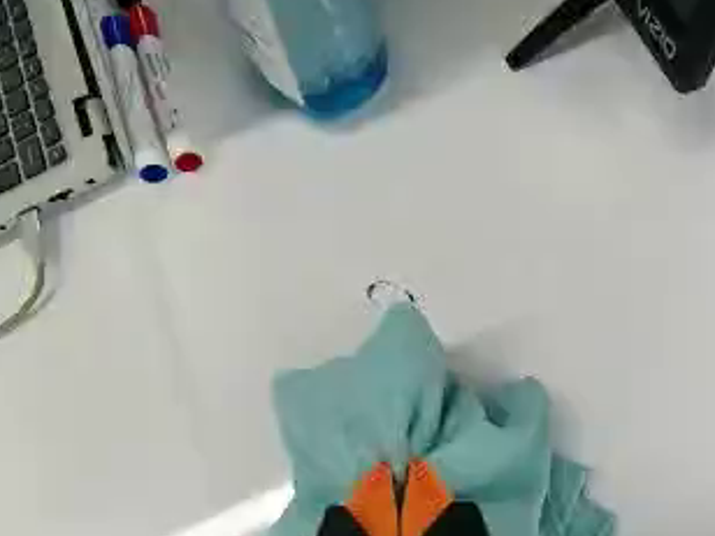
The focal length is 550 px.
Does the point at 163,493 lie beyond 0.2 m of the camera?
Yes

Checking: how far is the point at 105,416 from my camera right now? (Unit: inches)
I'd estimate 12.0 in.

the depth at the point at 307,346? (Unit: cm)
29.3 cm.

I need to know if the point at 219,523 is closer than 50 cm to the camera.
Yes

